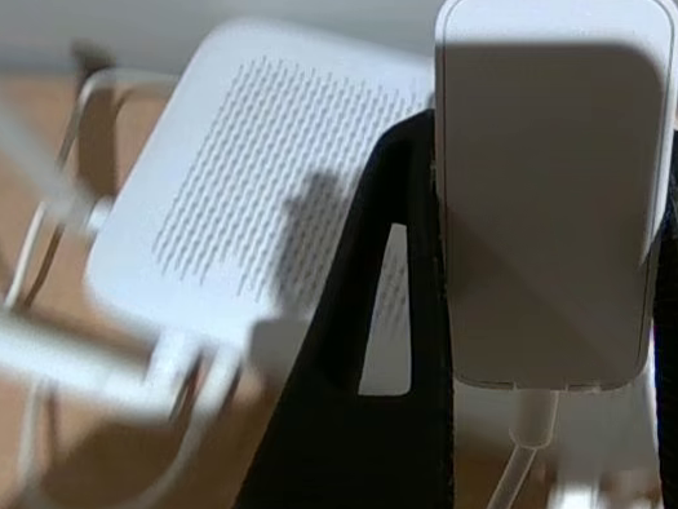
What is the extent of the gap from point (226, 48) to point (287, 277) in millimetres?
95

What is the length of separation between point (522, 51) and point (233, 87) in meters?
0.23

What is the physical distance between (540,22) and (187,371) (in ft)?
0.69

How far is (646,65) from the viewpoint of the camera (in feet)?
0.30

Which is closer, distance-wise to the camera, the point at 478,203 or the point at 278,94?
the point at 478,203

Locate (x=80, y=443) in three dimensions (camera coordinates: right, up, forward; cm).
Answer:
(-8.5, -6.3, 30.3)

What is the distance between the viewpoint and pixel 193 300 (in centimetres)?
27.5

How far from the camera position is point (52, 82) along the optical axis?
13.52 inches

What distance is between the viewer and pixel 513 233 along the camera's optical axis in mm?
107

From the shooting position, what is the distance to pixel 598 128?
0.319 ft

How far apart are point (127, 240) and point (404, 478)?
0.735 feet

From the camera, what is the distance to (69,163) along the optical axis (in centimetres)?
33.9

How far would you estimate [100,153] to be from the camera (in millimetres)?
340

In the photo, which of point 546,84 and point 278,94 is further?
point 278,94

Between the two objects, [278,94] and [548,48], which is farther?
[278,94]

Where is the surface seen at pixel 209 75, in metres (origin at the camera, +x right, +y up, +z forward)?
(-0.046, 0.066, 0.313)

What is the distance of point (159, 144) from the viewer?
0.990 feet

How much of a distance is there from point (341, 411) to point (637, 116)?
1.93 inches

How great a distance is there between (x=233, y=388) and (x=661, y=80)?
0.719 ft

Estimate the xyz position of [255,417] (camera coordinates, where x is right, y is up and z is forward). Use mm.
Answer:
(-27, -55, 298)

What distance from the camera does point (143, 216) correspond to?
0.949 ft
